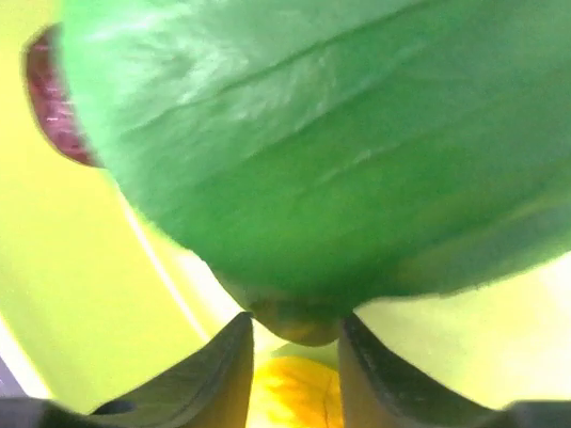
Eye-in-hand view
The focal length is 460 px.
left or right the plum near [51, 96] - Left
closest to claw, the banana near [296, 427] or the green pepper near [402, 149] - The banana
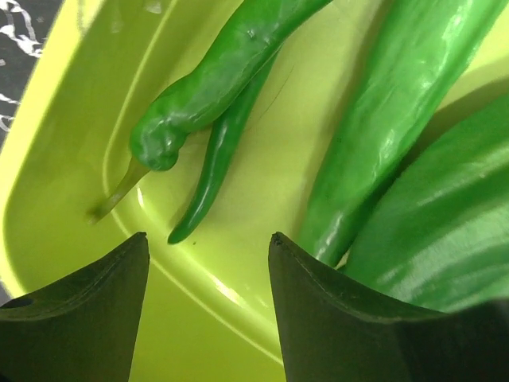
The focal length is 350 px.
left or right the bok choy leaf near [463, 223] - Right
